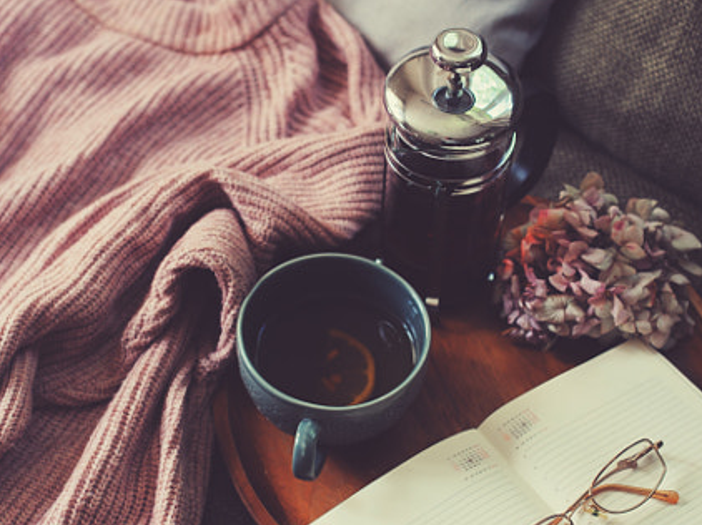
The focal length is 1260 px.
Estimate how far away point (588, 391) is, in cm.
84.3
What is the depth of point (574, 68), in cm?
105.2
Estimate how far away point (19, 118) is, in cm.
98.8
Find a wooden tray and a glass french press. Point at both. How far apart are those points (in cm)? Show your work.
Wooden tray: at (431, 416), depth ≈ 84.7 cm
Glass french press: at (458, 165), depth ≈ 79.7 cm
Difference across the image ≈ 16.7 cm
Depth difference = 84.7 − 79.7 = 5.0 cm
Distance = √(difference across the image² + depth difference²) = √(16.7² + 5.0²) = 17.4 cm
